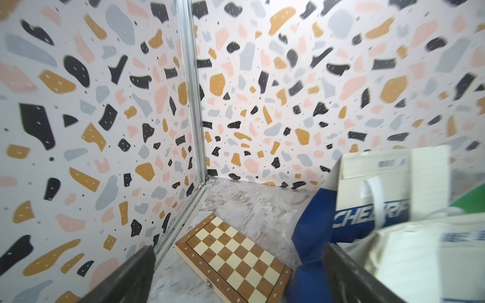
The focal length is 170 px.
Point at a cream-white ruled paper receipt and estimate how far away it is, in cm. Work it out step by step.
Location: (430, 159)
Edges: (429, 214), (431, 147)
Size in pixels = sqrt((431 - 429)^2 + (214 - 147)^2) = 67 px
Actual size: about 9.8 cm
Distance = focal length * actual size / size in pixels = 170 * 9.8 / 67 = 24.9 cm
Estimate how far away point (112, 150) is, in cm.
33.6
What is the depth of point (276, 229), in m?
0.447
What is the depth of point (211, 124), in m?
0.614
